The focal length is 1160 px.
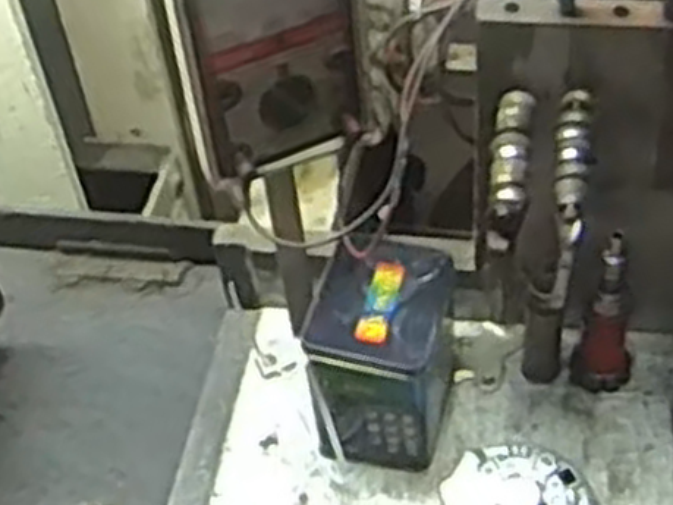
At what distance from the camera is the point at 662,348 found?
0.98 m

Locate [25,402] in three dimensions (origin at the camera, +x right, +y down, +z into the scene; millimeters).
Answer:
(-281, 137, 1063)

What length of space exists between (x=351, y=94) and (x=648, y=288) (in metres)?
0.30

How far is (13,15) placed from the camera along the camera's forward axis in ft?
3.75

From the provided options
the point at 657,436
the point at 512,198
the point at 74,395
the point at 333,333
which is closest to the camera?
the point at 512,198

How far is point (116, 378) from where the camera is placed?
3.519 ft

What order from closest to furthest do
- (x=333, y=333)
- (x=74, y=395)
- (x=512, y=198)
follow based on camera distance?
(x=512, y=198) < (x=333, y=333) < (x=74, y=395)

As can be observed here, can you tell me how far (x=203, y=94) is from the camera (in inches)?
29.71

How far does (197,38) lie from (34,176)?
605mm

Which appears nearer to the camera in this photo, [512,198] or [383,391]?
[512,198]

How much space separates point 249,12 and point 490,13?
15.2 cm

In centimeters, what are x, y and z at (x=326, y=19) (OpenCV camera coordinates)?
(-0.6, -15.1, 76.5)

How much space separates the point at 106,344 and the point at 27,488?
0.17m

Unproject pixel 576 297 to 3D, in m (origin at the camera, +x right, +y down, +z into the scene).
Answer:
(0.196, 0.036, 0.929)

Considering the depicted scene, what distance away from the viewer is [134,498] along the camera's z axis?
957 millimetres

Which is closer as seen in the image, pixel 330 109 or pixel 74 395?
pixel 330 109

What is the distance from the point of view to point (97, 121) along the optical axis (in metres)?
1.62

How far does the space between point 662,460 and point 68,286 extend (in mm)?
591

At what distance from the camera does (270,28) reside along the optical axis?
75.1 cm

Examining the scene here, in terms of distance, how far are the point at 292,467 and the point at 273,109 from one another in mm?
303

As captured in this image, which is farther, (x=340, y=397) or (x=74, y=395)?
(x=74, y=395)

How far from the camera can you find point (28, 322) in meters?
1.12

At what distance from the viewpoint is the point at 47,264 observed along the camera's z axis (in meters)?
1.16
